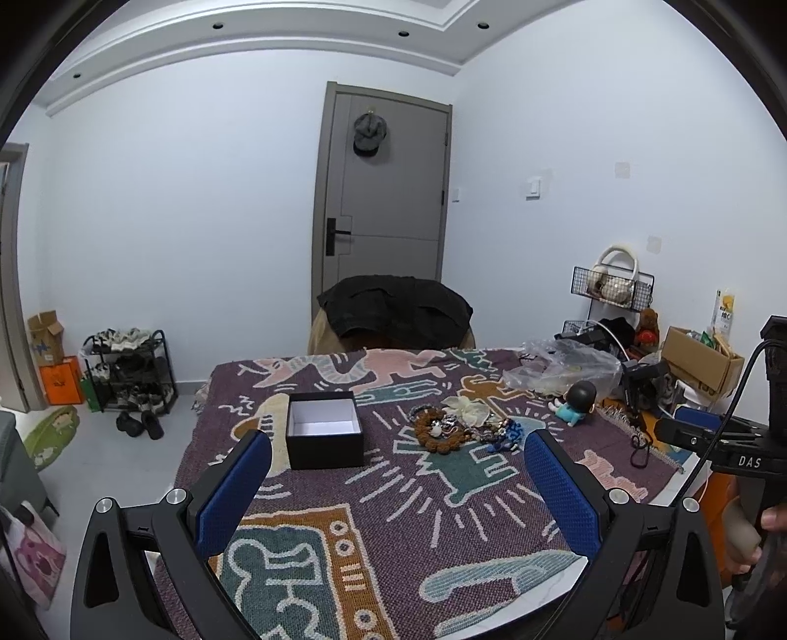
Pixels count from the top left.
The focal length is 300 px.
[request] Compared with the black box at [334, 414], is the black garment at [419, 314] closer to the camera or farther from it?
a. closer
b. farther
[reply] b.
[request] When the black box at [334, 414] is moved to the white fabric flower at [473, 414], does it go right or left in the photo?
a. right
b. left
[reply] a.
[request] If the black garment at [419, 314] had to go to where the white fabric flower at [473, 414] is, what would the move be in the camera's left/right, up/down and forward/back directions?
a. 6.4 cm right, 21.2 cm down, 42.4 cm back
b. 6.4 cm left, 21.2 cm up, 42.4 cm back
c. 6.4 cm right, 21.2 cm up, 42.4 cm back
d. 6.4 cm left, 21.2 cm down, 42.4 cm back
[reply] a.
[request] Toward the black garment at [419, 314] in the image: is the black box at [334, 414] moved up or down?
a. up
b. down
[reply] a.
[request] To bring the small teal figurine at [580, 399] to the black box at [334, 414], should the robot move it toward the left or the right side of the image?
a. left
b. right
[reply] a.
